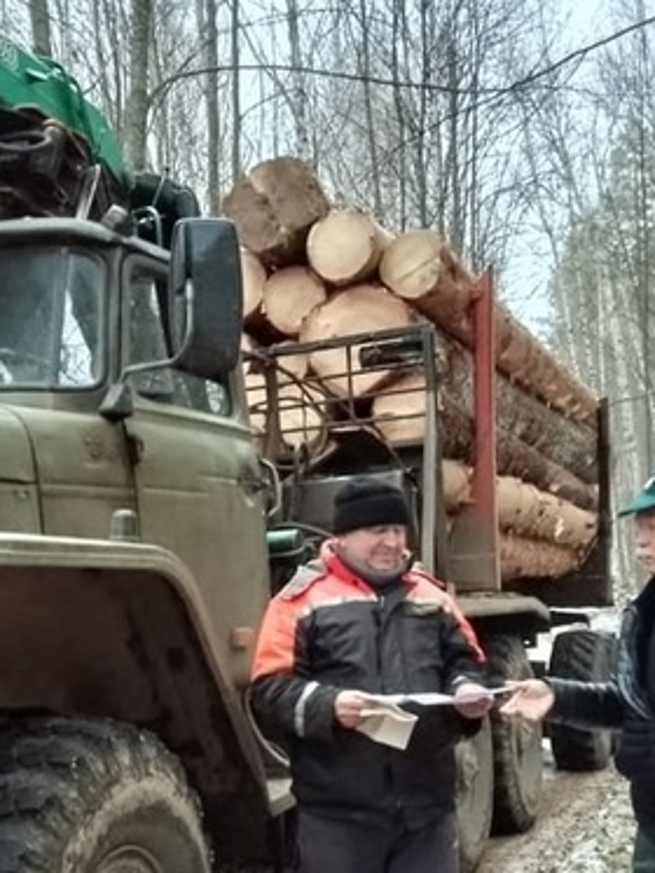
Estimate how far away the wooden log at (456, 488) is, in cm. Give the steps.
Edge pixels: (455, 460), (455, 511)
Real size ~ 28.3 cm
Apparent size = 511 - 460 = 51 px
Focal length ~ 1250 px
Distance from the camera = focal length * real size / apparent size = 1250 * 28.3 / 51 = 693.6 cm
